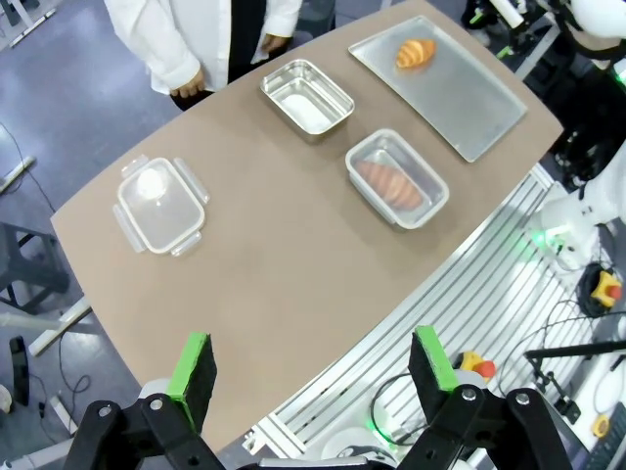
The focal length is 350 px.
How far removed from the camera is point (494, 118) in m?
0.773

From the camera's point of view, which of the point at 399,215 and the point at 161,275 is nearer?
the point at 161,275

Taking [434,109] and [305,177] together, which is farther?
[434,109]

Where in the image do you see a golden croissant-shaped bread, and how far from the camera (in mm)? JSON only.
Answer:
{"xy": [416, 52], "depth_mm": 761}

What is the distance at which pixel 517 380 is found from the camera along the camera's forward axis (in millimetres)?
746

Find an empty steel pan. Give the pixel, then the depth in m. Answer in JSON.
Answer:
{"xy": [306, 95], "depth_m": 0.743}

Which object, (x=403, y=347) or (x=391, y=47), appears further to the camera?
(x=391, y=47)

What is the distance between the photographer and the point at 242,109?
727 millimetres

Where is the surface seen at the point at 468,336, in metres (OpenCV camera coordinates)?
(0.367, 0.227, 0.764)

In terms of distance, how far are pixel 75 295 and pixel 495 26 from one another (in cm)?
313.8

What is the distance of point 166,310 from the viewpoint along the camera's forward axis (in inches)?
23.72

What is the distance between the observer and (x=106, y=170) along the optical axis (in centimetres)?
66.8

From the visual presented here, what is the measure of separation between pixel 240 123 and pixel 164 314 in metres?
0.415

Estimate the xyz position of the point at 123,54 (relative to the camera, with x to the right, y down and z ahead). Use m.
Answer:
(-1.188, -1.168, 1.795)

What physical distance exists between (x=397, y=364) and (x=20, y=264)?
1481 mm

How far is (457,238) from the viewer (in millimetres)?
677

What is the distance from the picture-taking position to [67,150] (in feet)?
5.231

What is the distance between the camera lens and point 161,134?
0.698 metres

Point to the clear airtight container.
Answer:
[430,202]

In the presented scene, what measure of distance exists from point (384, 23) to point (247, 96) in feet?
1.483
